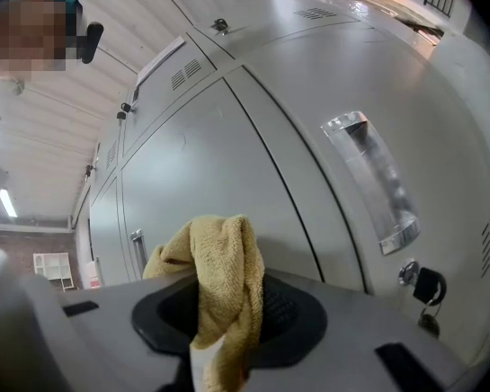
Verify: the surface at (181, 124) has smaller depth from the camera than the cloth at (218, 282).
A) No
B) Yes
Answer:
A
In this picture, how far from the camera is the surface at (193, 227)?
A) 9.0 centimeters
B) 13.1 centimeters
Answer:
A
Measure how much further back the surface at (243, 164) is relative to the surface at (224, 280).
A) 6.0 centimeters
B) 1.6 centimeters
C) 3.1 centimeters
Answer:
A
Is the surface at (126, 204) less than 9 centimeters out from the lens?
A) Yes
B) No
Answer:
B
